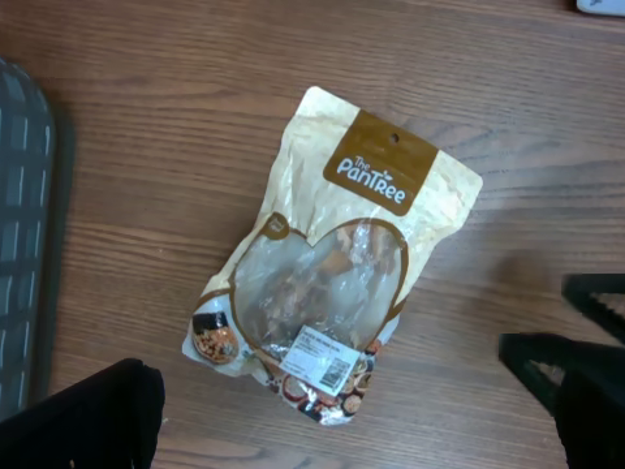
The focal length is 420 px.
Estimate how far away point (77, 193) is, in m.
0.346
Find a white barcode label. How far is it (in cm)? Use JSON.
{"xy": [319, 360], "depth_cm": 30.8}
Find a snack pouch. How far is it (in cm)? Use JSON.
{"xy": [371, 194], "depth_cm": 30.6}
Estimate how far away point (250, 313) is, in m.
0.311
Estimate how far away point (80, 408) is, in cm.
7.2
